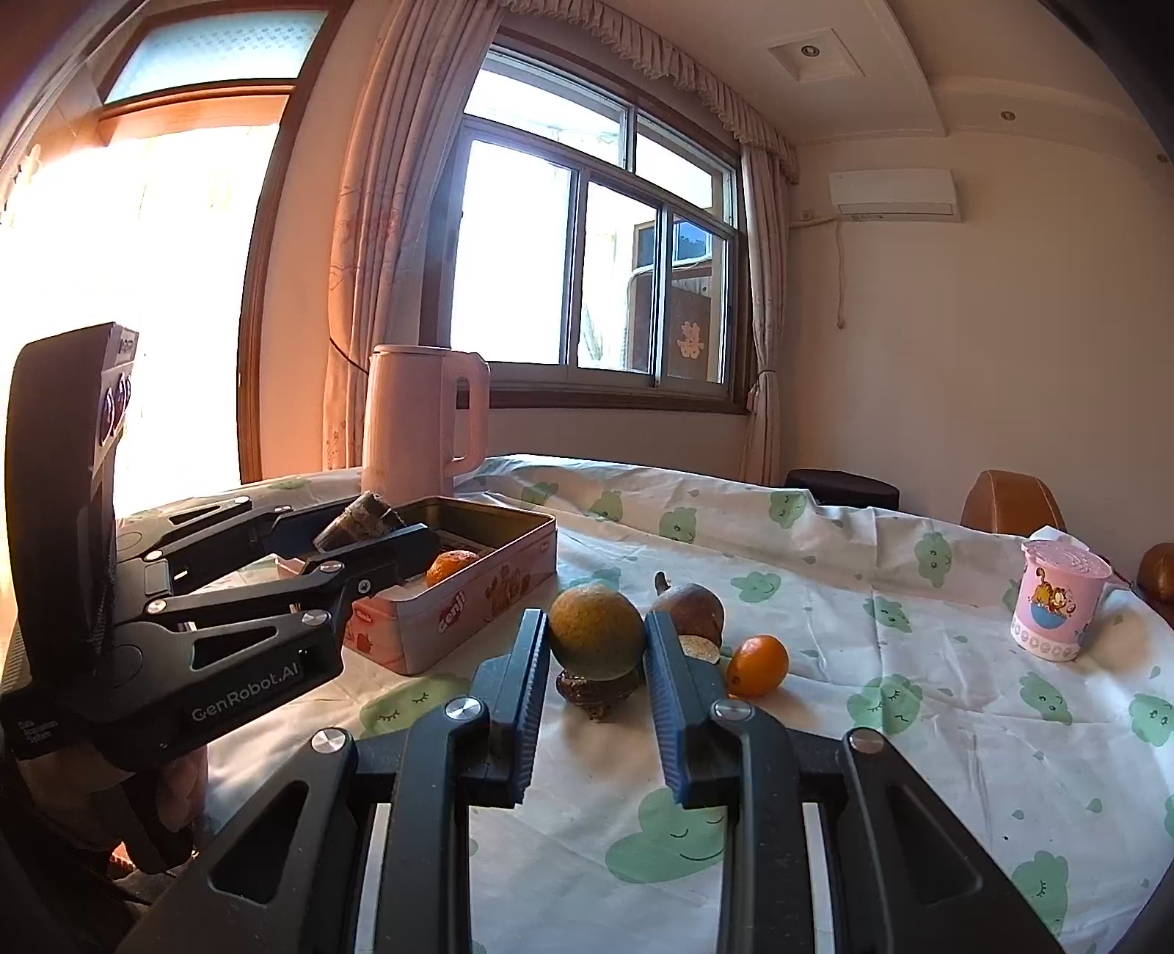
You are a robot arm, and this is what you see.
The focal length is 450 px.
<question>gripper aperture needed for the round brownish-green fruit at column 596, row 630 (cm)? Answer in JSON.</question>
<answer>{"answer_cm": 2.3}</answer>
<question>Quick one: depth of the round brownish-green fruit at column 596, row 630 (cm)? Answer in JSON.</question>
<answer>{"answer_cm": 10.5}</answer>
